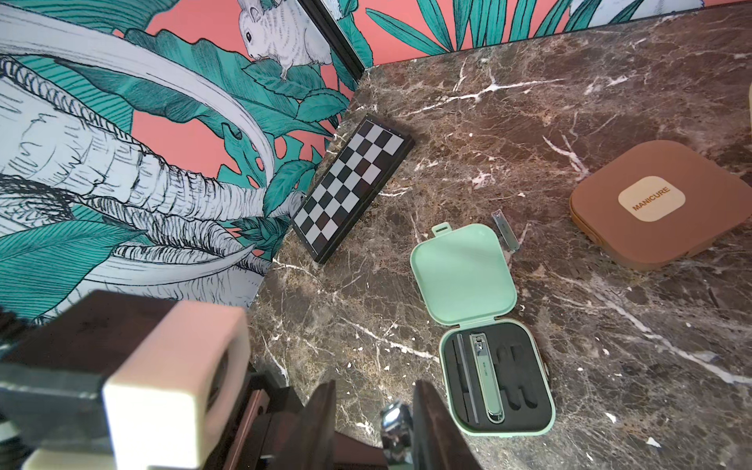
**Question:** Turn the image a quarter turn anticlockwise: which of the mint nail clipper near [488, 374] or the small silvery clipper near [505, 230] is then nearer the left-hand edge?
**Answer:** the small silvery clipper

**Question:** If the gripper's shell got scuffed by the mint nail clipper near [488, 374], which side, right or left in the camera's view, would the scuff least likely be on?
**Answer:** left

